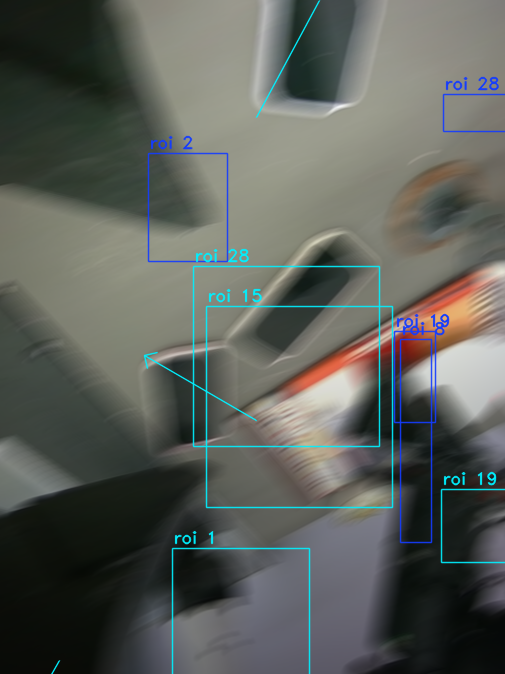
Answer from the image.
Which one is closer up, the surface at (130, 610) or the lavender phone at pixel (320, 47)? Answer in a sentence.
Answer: That's the surface at (130, 610).
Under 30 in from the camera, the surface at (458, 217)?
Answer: Yes
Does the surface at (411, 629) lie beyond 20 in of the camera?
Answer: No
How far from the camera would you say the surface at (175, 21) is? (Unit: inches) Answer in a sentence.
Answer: I'd say 11 in.
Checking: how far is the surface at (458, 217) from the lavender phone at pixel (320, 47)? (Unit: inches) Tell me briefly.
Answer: Somewhere around 9 in.
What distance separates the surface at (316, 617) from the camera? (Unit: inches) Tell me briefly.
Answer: Close to 29 in.
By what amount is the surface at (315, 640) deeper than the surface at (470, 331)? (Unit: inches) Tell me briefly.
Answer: Around 6 in deeper.
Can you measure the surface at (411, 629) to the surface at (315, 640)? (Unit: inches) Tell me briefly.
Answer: Close to 22 in.
